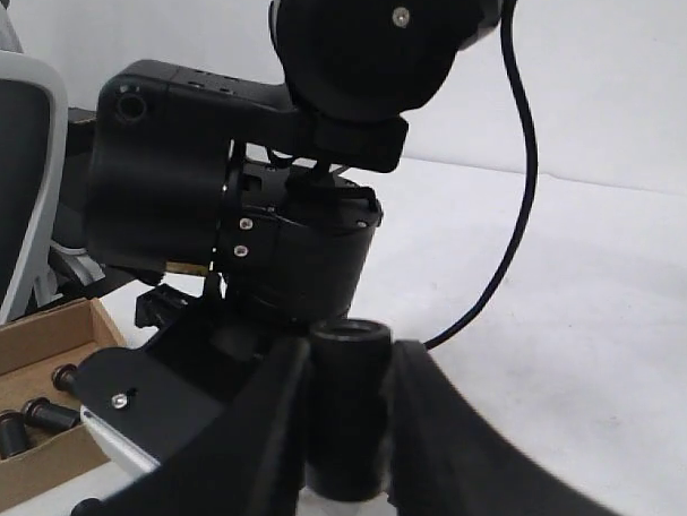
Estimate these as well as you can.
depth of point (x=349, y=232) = 0.221m.
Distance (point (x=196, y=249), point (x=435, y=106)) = 0.707m.
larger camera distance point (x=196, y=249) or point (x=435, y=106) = Point (x=435, y=106).
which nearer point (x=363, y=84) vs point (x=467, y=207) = Point (x=363, y=84).
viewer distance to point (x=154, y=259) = 0.215m.
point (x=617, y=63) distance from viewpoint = 0.672m.
